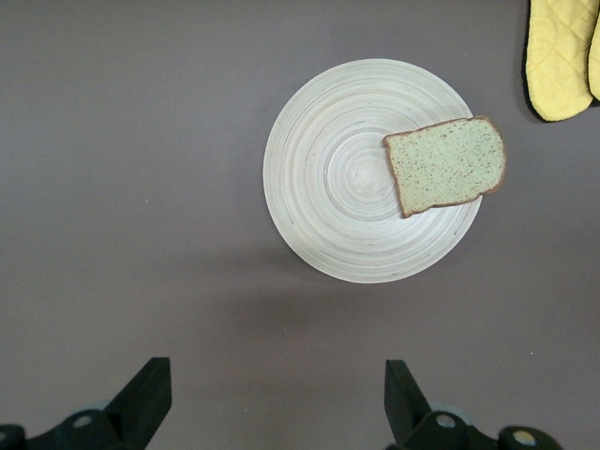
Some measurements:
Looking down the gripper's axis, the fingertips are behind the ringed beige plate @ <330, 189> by 0.360 m.
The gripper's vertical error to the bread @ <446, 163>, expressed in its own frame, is 0.121 m up.
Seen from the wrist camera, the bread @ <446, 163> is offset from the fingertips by 0.199 m right.
